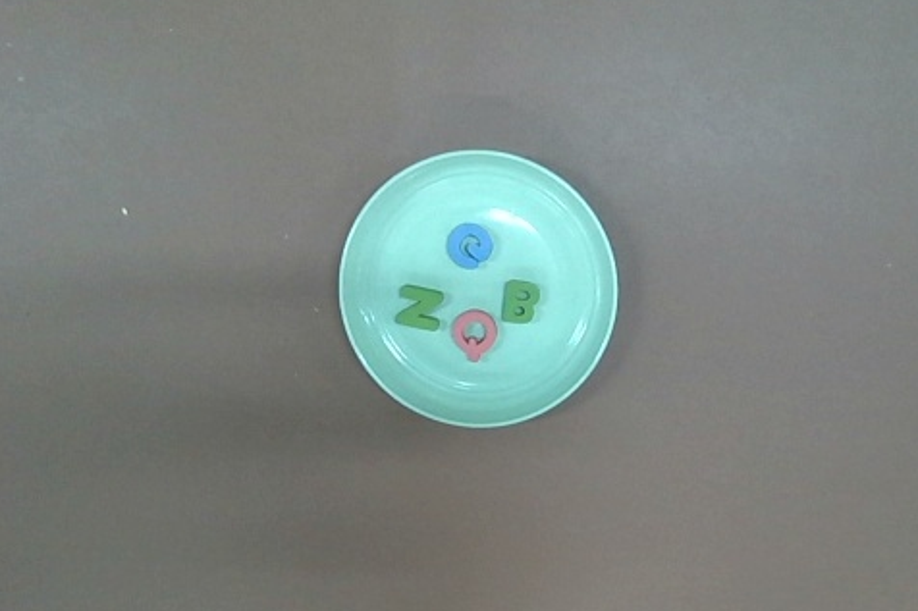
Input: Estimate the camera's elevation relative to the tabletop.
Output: 55.4 centimeters
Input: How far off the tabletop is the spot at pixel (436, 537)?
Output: 0.0 centimeters
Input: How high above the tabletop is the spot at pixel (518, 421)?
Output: 2.3 centimeters
